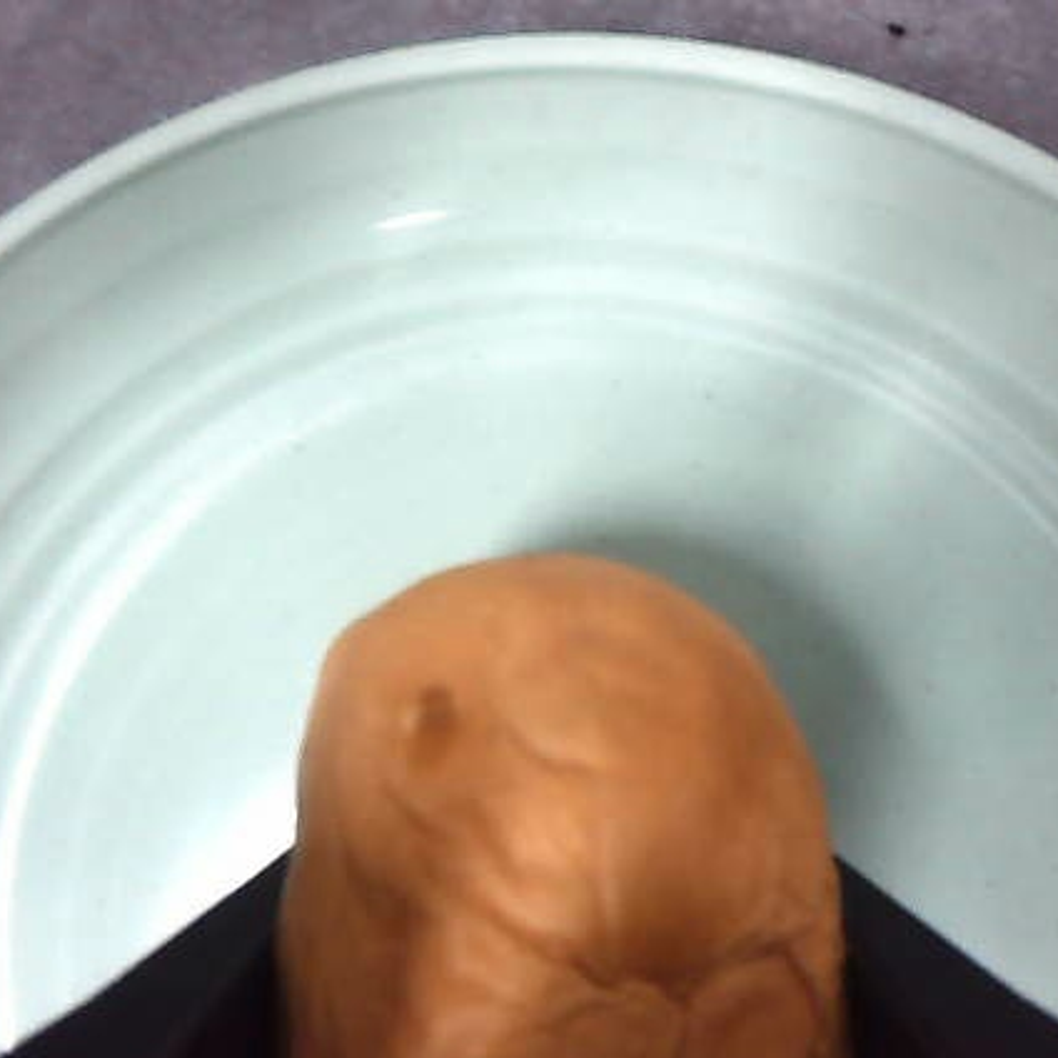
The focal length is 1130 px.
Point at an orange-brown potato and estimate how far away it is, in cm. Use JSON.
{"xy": [562, 941], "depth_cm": 7.8}
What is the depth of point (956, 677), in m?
0.13
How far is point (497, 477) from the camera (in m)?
0.13
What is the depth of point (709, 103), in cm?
11.9
